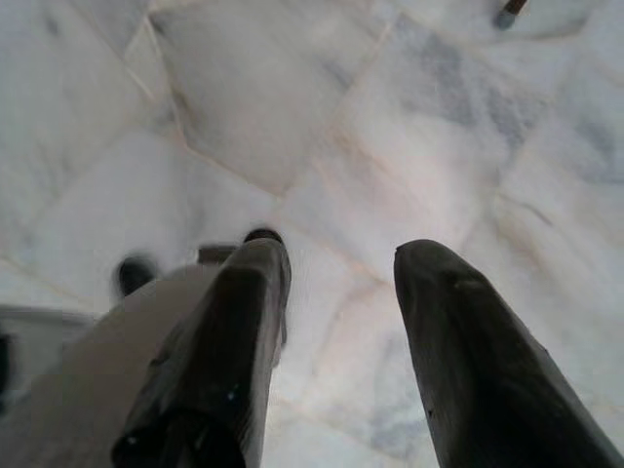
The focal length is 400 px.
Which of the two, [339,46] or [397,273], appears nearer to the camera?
[397,273]

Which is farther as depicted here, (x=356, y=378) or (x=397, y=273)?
(x=356, y=378)

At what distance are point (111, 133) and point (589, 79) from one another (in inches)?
29.10

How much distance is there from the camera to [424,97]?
0.595 metres

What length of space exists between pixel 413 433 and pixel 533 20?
0.670 meters

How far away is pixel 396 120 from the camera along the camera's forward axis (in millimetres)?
598

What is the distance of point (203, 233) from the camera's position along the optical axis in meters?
0.606

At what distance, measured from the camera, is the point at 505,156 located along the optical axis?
1.984ft

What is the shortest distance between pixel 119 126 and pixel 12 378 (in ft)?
1.455

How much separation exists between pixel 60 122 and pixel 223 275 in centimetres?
66.0

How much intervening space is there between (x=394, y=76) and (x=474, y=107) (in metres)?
0.133

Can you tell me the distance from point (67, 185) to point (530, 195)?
0.723 metres

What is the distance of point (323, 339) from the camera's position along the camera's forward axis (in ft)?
2.025

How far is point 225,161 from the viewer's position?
59.9 centimetres

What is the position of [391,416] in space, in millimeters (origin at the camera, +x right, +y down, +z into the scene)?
(130, 304, 626)

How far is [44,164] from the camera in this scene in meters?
0.597

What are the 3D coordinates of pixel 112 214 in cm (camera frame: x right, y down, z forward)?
(-30.8, -2.1, 60.3)

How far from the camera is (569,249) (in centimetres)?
61.8

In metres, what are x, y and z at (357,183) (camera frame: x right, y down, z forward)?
(0.071, -0.070, 0.605)

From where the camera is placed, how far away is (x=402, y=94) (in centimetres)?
59.5
